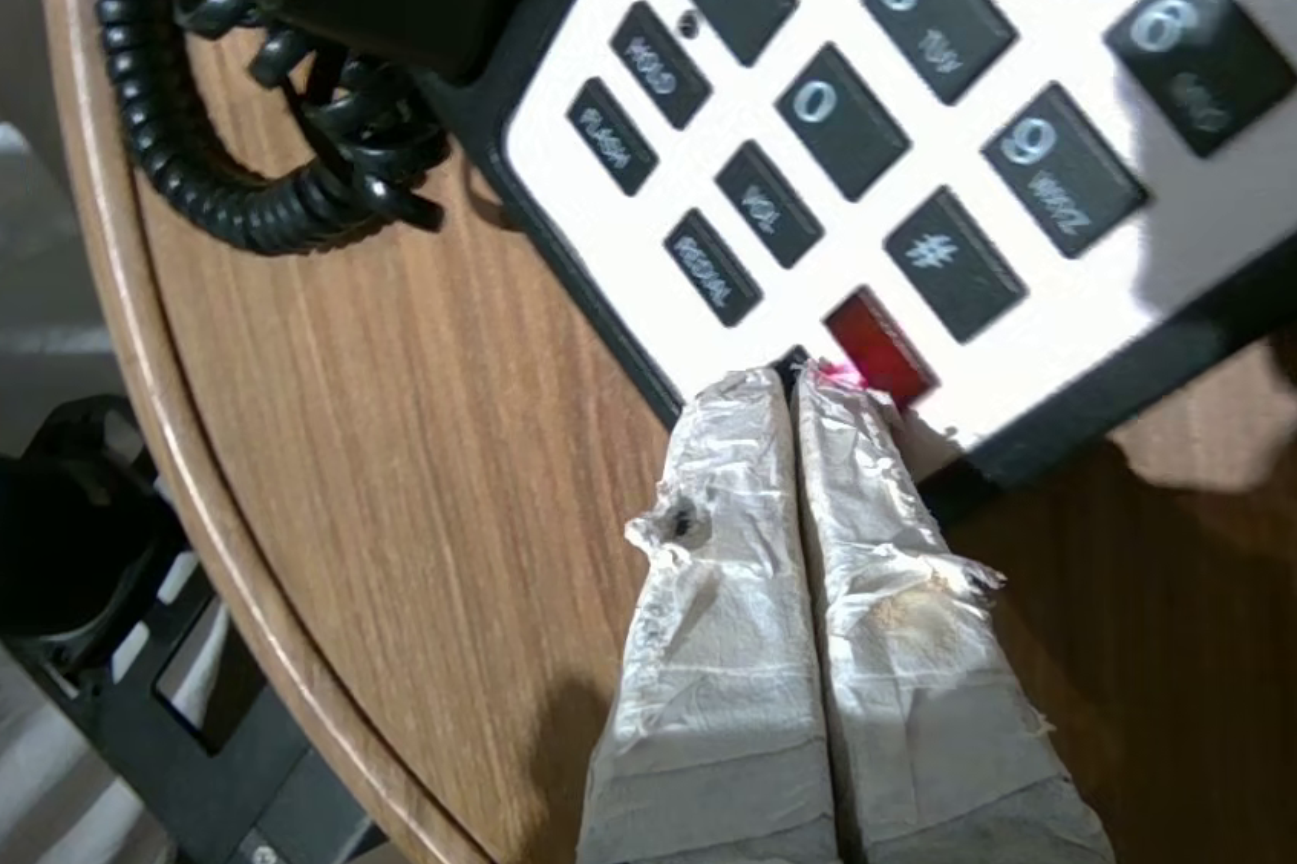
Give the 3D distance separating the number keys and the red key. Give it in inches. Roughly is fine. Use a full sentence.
The distance from the number keys to the red key is 1 in.

